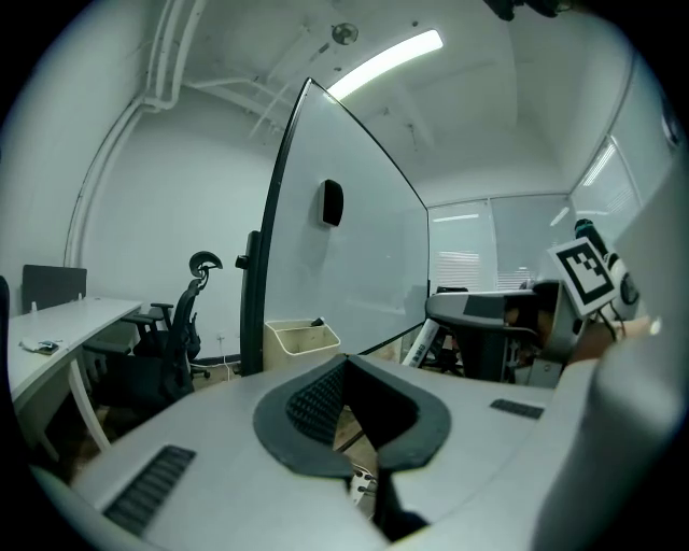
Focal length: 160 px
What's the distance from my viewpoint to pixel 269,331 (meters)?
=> The camera is 0.260 meters from pixel 269,331.
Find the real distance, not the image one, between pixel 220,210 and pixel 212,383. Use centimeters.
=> Around 186.1 centimeters, point to point.
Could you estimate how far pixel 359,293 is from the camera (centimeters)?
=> Roughly 50.8 centimeters from the viewpoint.
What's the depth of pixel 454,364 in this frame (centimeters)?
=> Approximately 156.4 centimeters.
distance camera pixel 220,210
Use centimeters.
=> Roughly 152.2 centimeters.
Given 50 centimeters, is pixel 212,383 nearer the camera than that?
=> No
